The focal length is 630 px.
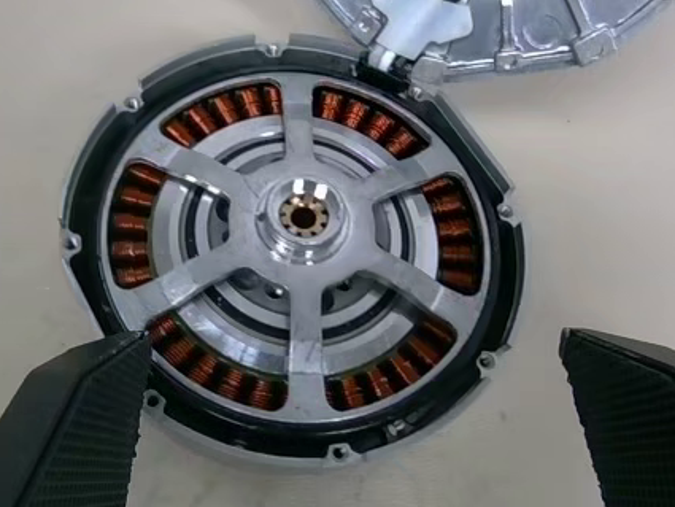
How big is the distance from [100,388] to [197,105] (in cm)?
8.0

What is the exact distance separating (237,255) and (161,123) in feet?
0.11

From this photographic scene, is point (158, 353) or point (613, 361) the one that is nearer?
point (613, 361)

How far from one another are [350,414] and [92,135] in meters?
0.08

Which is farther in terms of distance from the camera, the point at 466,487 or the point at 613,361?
the point at 466,487

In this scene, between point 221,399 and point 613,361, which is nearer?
point 613,361

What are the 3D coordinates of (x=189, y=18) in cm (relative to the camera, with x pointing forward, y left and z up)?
(17.2, 4.1, 6.5)

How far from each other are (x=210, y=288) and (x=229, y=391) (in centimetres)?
2.0

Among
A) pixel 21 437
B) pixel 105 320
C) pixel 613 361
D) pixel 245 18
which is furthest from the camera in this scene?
pixel 245 18

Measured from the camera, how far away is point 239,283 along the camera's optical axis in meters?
0.12

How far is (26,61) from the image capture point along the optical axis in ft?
0.51

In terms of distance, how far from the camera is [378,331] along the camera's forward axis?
127mm

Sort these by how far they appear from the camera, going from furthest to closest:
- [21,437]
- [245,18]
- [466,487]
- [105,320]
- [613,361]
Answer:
[245,18] → [466,487] → [105,320] → [613,361] → [21,437]

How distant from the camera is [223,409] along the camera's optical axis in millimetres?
116

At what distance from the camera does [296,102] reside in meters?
0.14

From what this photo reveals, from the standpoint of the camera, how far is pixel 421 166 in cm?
14.1

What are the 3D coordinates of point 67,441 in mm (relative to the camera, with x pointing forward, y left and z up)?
(65, 29, -20)

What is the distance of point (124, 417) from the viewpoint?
85 millimetres

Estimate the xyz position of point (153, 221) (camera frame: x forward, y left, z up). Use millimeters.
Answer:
(125, 37, 6)

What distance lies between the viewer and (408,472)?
13.9cm

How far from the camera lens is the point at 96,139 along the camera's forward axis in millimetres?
125

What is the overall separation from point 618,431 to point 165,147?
0.322 ft

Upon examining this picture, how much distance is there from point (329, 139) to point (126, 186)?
45 millimetres
